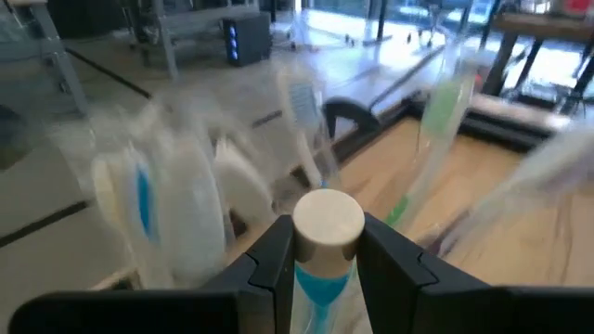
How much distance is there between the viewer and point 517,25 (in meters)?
1.291

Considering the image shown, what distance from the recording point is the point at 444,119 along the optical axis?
0.139 meters

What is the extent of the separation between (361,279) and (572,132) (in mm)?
104

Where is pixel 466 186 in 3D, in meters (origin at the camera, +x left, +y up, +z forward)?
(-0.201, -0.021, 0.358)

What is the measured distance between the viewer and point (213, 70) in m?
3.228

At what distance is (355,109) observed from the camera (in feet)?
1.433

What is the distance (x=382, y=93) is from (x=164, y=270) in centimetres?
286.4

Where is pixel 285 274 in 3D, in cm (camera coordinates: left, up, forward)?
(0.3, -2.5, 7.1)

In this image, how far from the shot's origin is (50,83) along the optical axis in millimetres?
2793

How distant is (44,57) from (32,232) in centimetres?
149.5

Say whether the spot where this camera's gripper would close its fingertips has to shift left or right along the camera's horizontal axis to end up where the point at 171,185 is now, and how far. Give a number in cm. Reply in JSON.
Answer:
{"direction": "left", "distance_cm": 4.6}

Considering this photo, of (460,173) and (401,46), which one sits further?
(401,46)

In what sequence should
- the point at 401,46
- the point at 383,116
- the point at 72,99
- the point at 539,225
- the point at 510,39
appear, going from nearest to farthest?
1. the point at 539,225
2. the point at 383,116
3. the point at 510,39
4. the point at 72,99
5. the point at 401,46

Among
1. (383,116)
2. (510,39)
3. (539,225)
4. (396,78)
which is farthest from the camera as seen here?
(396,78)

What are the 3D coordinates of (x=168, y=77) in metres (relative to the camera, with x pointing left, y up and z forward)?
(1.335, 0.945, 3.058)

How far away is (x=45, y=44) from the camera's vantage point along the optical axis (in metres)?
2.141

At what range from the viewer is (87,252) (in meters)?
1.325

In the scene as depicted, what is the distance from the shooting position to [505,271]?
0.262 meters

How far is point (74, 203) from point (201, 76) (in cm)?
188.7

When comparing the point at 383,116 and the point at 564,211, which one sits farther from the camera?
the point at 383,116

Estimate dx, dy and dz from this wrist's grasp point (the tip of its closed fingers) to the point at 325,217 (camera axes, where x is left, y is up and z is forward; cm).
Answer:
(0.2, 0.5, -1.9)

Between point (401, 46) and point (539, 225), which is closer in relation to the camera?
point (539, 225)

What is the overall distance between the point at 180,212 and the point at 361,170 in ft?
1.043

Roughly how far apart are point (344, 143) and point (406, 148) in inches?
3.58

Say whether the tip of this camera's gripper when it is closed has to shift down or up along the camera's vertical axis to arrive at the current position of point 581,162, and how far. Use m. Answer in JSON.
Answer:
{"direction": "up", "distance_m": 0.022}

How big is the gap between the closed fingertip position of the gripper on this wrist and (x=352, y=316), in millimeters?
152

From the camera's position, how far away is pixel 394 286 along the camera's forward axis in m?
0.068
